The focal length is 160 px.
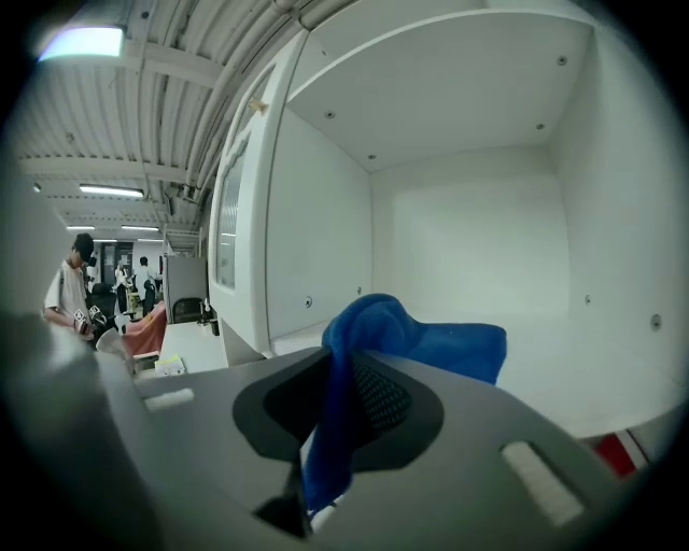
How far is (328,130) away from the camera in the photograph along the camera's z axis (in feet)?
0.71

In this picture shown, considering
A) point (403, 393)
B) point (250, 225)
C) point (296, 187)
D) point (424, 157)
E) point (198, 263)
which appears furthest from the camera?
point (198, 263)

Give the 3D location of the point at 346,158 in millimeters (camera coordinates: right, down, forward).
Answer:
(1, -220, 278)

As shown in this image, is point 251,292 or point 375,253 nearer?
point 251,292

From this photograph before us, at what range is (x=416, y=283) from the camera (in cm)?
30.8

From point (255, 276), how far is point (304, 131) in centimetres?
21.8

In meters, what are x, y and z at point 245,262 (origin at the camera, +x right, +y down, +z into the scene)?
(-0.107, -0.011, 0.158)

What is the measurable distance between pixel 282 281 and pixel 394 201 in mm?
283

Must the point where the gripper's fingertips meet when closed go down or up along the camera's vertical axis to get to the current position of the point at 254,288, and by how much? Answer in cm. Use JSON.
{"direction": "up", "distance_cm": 3.5}

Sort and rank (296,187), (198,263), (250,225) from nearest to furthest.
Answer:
(250,225), (296,187), (198,263)

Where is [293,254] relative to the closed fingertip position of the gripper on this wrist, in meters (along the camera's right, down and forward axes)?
(-0.058, -0.075, 0.090)

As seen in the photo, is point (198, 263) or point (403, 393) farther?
point (198, 263)

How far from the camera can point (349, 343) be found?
0.10 m

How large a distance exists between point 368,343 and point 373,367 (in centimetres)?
3.2

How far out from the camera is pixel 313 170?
0.710 feet

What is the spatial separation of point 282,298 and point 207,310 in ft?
6.34

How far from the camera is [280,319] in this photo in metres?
0.18

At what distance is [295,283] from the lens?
0.20 m

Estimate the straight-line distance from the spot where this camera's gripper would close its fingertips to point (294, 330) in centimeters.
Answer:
11.0

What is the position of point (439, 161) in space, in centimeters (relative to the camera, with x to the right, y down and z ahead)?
(18.9, -22.2, 26.3)

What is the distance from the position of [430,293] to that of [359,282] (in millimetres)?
140

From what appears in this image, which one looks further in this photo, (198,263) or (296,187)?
(198,263)

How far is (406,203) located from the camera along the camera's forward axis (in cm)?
31.3

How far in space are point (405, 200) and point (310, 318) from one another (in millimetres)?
292

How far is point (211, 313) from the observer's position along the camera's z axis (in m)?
1.44

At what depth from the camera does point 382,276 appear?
0.35 meters

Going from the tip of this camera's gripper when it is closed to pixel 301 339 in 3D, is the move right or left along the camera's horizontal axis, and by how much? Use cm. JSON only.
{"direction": "left", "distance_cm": 4.4}
